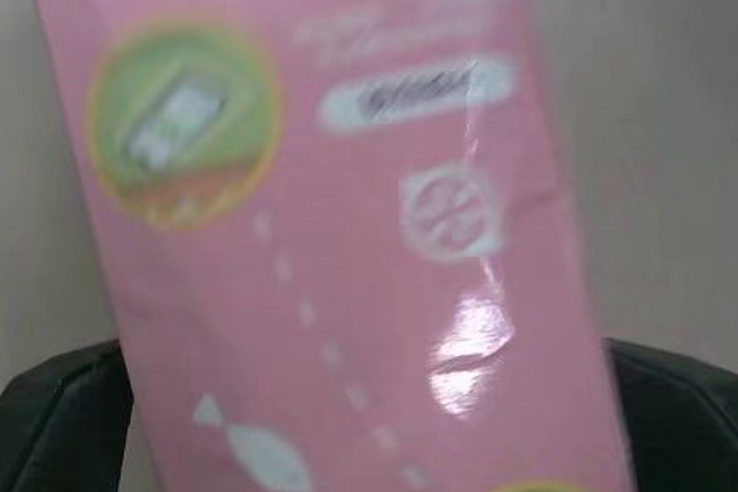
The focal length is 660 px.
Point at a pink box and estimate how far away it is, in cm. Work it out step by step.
Location: (328, 192)
Edges: (128, 358), (577, 255)
Span in pixels = √((577 - 128)² + (358 - 255)²) = 461 px
True span ≈ 5.0 cm
Distance from the camera = focal length · true span / span in pixels = 660 · 5.0 / 461 = 7.2 cm
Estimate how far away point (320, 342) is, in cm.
7.1
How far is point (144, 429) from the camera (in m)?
0.073
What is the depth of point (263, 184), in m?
0.070
